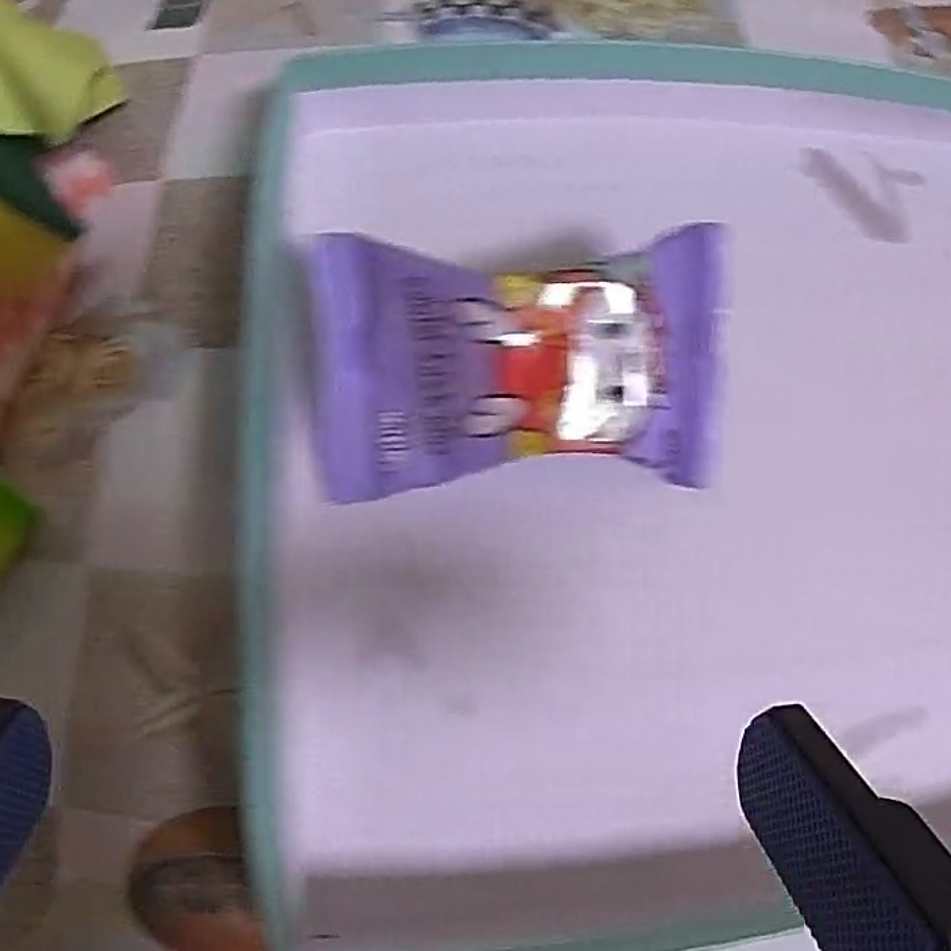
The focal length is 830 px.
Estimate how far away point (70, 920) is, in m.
0.165
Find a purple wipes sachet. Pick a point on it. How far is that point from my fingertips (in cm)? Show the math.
Where the fingertips would meet: pixel (393, 689), depth: about 12.9 cm
Purple wipes sachet: pixel (443, 372), depth: about 17.7 cm
Forward = object depth - fingertip depth = 17.7 - 12.9 = 4.8 cm
Right of the fingertips: about 1.1 cm
Down from the fingertips: about -5.5 cm
Straight-line distance = sqrt(forward^2 + right^2 + down^2) = sqrt(4.8^2 + 1.1^2 + (-5.5)^2) = 7.4 cm
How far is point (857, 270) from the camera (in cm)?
21.4
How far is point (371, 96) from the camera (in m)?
0.229
